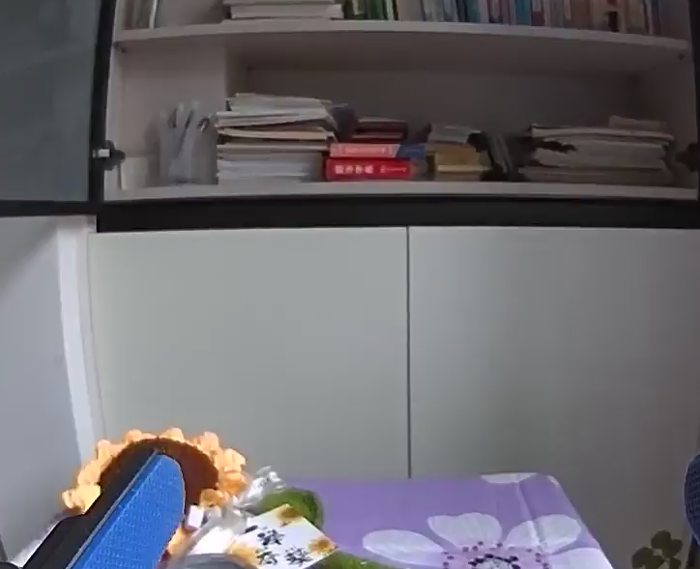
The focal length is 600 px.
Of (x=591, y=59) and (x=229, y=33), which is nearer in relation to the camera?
(x=229, y=33)

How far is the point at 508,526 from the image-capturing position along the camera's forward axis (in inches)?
22.37

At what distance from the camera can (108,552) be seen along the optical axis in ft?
0.28

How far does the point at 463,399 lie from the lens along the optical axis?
89.8 centimetres

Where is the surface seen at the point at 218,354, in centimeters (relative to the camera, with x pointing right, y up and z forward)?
(-20.4, -10.7, 90.6)

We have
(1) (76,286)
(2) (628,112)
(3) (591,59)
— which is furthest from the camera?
(2) (628,112)

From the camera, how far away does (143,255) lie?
2.934ft

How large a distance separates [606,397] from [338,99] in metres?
0.77

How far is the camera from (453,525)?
0.58 m

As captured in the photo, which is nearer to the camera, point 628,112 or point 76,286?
point 76,286

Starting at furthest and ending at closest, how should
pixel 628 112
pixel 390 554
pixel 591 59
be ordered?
pixel 628 112
pixel 591 59
pixel 390 554

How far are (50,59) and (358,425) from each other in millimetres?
726

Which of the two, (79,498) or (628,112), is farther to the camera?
(628,112)

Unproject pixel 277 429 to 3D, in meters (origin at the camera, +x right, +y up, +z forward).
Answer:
(-0.116, -0.226, 0.915)

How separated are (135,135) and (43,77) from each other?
0.23 meters

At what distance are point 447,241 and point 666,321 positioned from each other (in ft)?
1.28

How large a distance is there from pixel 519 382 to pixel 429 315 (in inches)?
7.02

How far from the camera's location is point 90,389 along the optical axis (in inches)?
36.07

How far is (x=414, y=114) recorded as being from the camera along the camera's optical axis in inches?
45.92

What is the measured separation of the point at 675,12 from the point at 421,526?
0.95 meters

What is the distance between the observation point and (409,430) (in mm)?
907

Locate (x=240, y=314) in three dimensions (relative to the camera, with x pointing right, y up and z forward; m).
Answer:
(-0.168, -0.045, 0.897)

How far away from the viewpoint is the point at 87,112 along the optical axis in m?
0.87
